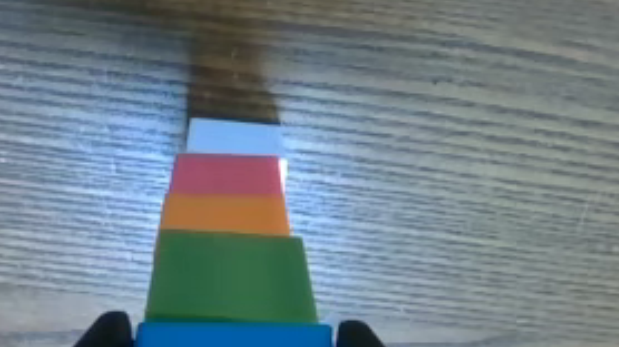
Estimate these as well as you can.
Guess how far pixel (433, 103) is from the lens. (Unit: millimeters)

around 209 mm

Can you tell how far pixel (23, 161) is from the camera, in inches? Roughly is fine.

around 8 in

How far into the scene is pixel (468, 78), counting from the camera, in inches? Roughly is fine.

around 8 in

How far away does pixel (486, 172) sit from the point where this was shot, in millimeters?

around 219 mm

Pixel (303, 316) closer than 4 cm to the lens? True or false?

false

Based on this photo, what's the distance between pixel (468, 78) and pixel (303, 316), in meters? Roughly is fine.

around 0.13 m

